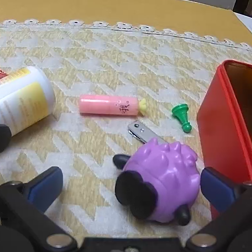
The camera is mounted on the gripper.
1. How far away from the viewer does the red tin located at column 223, row 126 sit?
(A) 8 centimeters (B) 17 centimeters
(B) 17 centimeters
2. longest dimension the pink tube located at column 110, row 104
(A) 3 centimeters (B) 2 centimeters (C) 6 centimeters (D) 11 centimeters
(C) 6 centimeters
3. What's the length of the vector from the metal clipper located at column 143, row 132 to the pink tube located at column 110, row 104?
(A) 7 centimeters (B) 4 centimeters
(B) 4 centimeters
4. I'm about to grab the pink tube located at column 110, row 104. How wide is it?
(A) 3 centimeters (B) 2 centimeters (C) 5 centimeters
(B) 2 centimeters
5. Between the pink tube located at column 110, row 104 and the purple spiky toy located at column 161, row 178, which is nearer the lens?
(A) the purple spiky toy (B) the pink tube
(A) the purple spiky toy
6. Estimate depth: the green pawn located at column 182, row 116.
(A) 22 centimeters (B) 10 centimeters
(A) 22 centimeters
